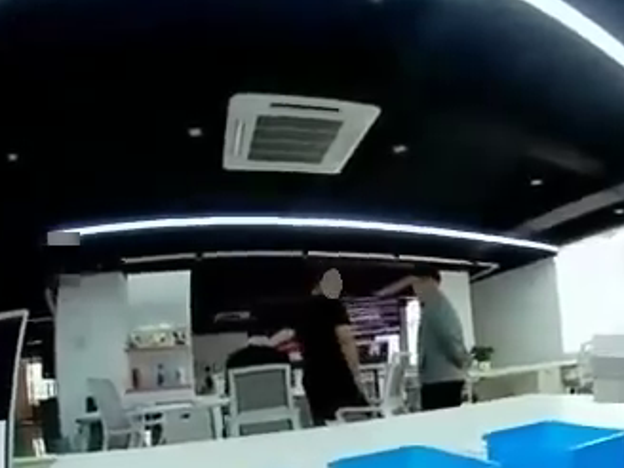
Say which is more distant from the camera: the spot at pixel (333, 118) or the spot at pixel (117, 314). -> The spot at pixel (117, 314) sits farther back.
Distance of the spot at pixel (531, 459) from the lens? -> 1.1 feet, roughly.
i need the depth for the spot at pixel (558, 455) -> Around 1.0 feet.
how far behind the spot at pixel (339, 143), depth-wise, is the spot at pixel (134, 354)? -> 2.5 feet.
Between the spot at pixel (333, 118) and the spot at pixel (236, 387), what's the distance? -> Somewhere around 6.0 feet.
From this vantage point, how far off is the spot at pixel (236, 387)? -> 8.3 feet, roughly.
